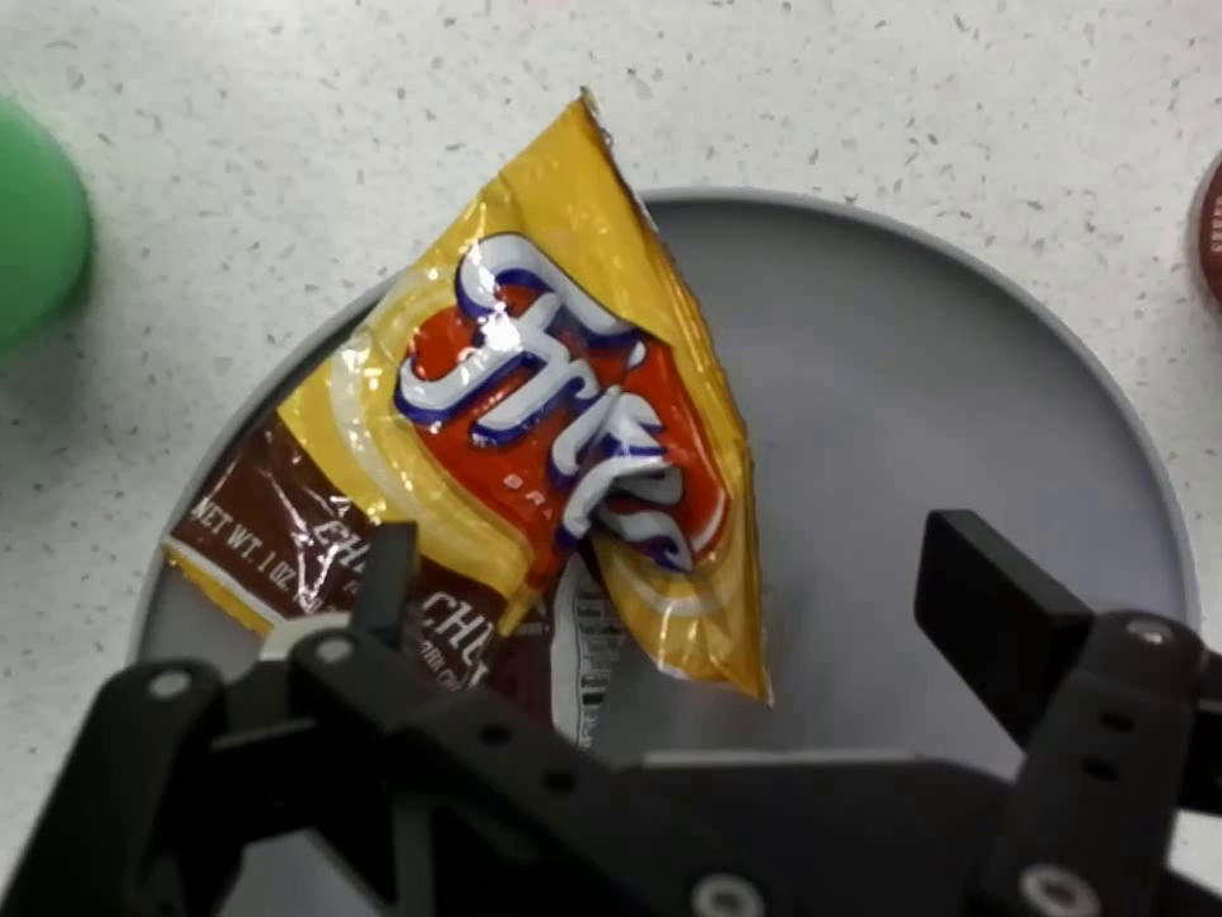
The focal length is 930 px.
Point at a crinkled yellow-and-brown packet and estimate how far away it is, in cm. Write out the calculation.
Position in the image: (513, 418)
Endpoints: (368, 316), (765, 697)
Size in pixels = sqrt((765 - 368)^2 + (697 - 316)^2) = 550 px
Actual size ≈ 10.9 cm
Distance from the camera = focal length * actual size / size in pixels = 930 * 10.9 / 550 = 18.4 cm
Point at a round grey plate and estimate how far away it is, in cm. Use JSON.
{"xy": [926, 399], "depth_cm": 22.4}
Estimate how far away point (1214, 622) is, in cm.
25.1
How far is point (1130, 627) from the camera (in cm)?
11.2
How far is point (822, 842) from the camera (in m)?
0.08
